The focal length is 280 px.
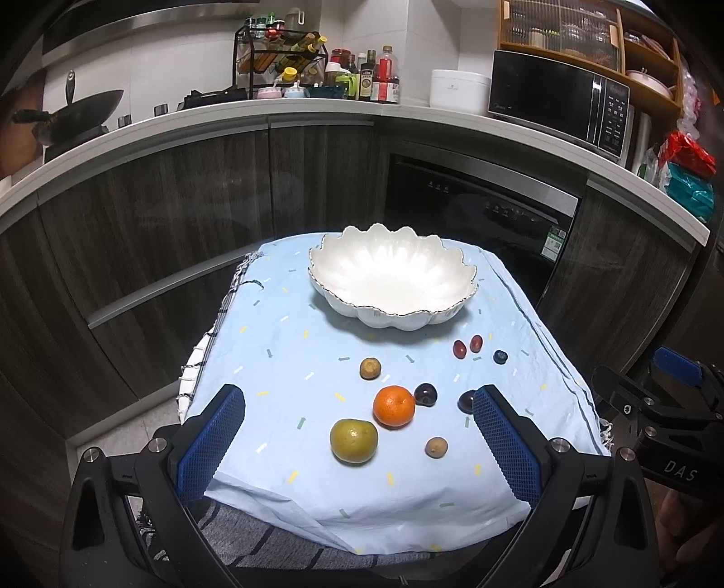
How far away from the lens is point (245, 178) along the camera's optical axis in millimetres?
582

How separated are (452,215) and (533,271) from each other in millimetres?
276

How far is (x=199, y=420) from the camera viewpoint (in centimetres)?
7.7

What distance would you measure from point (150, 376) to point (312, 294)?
607 mm

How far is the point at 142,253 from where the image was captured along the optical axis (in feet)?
1.609

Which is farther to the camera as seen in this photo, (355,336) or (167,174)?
(167,174)

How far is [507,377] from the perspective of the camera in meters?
0.351

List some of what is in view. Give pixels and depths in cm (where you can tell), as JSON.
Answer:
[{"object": "blue-clothed desk", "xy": [281, 324], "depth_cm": 41.3}, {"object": "green citrus", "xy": [354, 441], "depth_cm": 23.9}, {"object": "white scalloped bowl", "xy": [316, 262]}]

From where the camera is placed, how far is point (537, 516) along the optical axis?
40 mm

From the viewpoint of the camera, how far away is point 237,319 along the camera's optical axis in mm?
408

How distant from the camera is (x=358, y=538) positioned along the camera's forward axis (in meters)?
0.214

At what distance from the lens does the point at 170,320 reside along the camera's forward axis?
2.045 ft

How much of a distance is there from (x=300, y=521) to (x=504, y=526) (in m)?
0.214

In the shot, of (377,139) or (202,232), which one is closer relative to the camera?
(202,232)

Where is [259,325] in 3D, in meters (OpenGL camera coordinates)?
(-0.150, -0.024, -0.407)

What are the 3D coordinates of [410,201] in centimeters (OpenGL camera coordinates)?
(16.3, 34.0, -82.0)

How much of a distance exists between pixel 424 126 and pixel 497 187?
0.275 m

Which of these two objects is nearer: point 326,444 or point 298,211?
point 326,444
